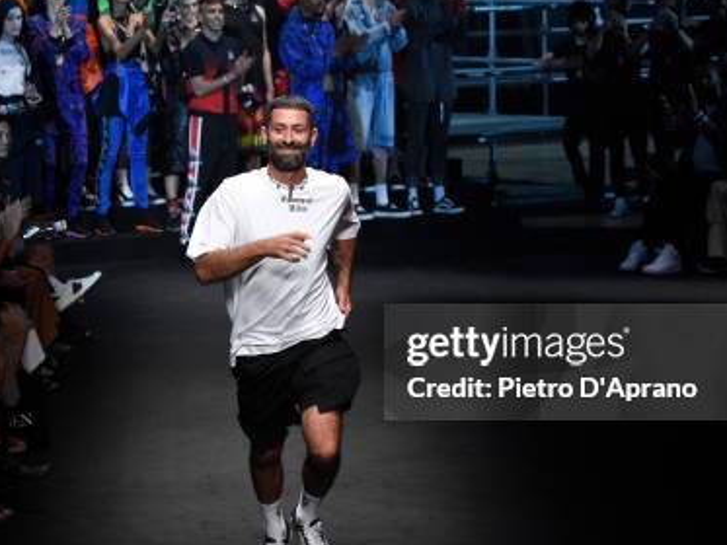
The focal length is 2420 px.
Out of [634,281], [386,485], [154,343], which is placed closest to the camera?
[386,485]

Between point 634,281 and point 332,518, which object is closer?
point 332,518

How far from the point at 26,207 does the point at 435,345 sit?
11.9 ft

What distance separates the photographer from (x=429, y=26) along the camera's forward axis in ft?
62.1

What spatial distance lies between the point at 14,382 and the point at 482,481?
1981 mm

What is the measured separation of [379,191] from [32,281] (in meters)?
8.32

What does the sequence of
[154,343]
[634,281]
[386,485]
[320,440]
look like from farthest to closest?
[634,281]
[154,343]
[386,485]
[320,440]

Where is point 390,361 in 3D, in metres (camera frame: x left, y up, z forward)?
(-0.15, -0.48, 13.27)

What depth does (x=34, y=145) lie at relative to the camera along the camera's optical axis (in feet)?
55.8

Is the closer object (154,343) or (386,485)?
(386,485)

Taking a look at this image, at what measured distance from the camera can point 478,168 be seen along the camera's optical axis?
2348cm

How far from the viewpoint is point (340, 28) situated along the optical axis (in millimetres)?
18445

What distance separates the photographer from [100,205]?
1744 centimetres

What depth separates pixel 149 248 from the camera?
57.5ft

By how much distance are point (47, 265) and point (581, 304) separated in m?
4.73

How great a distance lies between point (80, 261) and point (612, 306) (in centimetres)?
403

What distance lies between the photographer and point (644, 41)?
20.4m

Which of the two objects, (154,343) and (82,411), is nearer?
(82,411)

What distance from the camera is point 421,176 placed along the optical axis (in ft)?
63.9

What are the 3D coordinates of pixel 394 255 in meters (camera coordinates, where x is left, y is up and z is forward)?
(-0.23, 0.12, 17.96)

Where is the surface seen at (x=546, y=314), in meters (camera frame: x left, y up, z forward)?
(-1.14, -0.26, 15.17)

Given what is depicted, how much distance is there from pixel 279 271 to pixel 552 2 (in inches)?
523

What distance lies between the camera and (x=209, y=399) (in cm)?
1208
